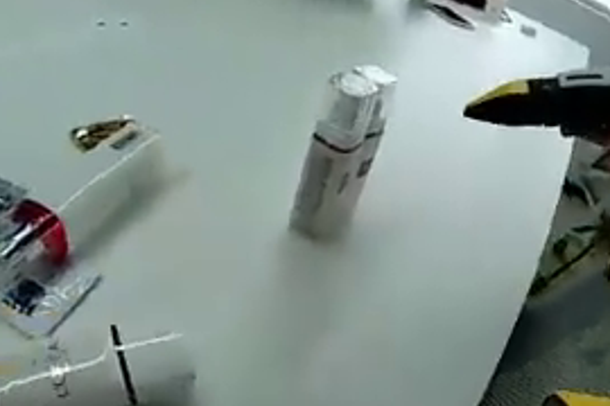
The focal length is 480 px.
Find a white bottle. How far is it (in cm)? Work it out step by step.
Position in the image: (324, 201)
Endpoints: (307, 147), (360, 160)
Apparent size = sqrt((360 - 307)**2 + (160 - 147)**2) = 55 px
Actual size ~ 3.6 cm
Depth = focal length * actual size / apparent size = 480 * 3.6 / 55 = 31.4 cm
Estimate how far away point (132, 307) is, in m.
0.28
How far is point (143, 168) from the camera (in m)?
0.35
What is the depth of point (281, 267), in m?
0.33
